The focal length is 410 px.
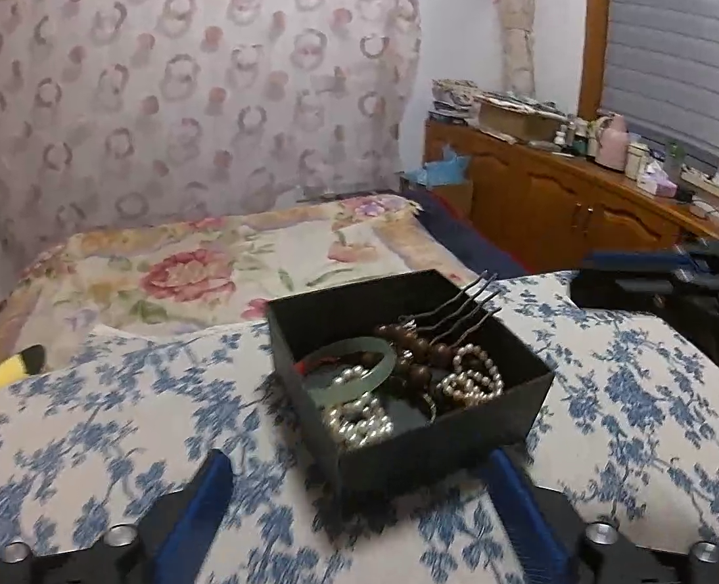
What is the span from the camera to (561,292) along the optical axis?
40.0cm

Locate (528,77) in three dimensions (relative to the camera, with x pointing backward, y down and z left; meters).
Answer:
(-1.811, -1.174, -0.879)

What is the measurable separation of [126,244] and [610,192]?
164.1 centimetres

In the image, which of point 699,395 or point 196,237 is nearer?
point 699,395

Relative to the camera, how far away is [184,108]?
1648mm

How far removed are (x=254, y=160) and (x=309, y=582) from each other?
2.008 m

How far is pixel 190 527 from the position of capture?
0.073m

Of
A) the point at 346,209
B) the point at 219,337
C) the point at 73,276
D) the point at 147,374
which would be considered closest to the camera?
the point at 147,374

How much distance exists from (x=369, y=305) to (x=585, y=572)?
236mm

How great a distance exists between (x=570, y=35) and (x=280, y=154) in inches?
64.04

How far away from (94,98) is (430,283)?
1.927 metres

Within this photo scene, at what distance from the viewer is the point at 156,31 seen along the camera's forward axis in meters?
1.405

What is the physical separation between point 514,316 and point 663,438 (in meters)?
0.175

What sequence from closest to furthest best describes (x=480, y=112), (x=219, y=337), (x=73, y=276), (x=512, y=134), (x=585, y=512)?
(x=585, y=512) < (x=219, y=337) < (x=73, y=276) < (x=512, y=134) < (x=480, y=112)

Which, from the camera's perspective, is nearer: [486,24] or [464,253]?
[464,253]

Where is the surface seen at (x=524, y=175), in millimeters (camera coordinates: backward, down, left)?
(-1604, -522, -706)

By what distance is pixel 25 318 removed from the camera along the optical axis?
2.402 ft

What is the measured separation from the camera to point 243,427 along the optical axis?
23.3 cm

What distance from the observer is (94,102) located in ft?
4.680

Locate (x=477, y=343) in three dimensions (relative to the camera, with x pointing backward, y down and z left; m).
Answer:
(-0.257, 0.033, -0.078)

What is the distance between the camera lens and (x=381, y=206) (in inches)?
55.06

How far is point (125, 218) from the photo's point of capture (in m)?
1.752

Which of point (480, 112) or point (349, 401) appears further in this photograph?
point (480, 112)
